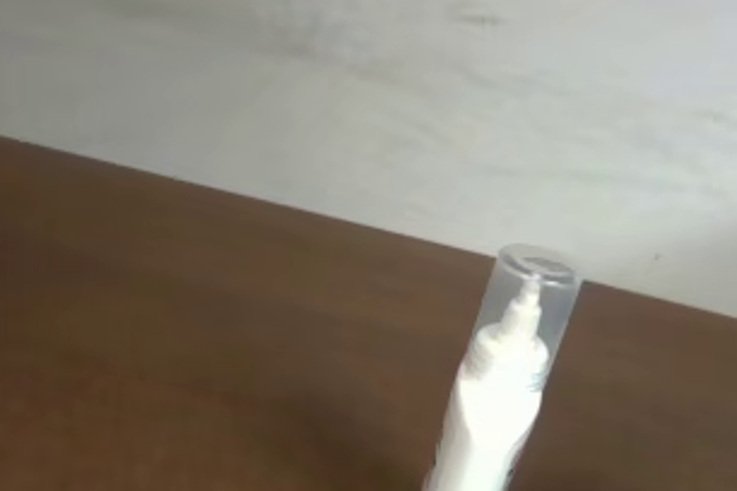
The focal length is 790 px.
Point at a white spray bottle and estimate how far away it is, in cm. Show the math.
Pixel: (531, 294)
Endpoints: (446, 415), (524, 441)
Size in pixels = √((524 - 446)² + (441 - 415)²) = 82 px
Physical size ≈ 2.8 cm
Distance from the camera = focal length × physical size / size in pixels = 790 × 2.8 / 82 = 27.0 cm
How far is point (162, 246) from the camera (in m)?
0.528
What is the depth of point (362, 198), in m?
0.627
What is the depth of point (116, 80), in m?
0.605
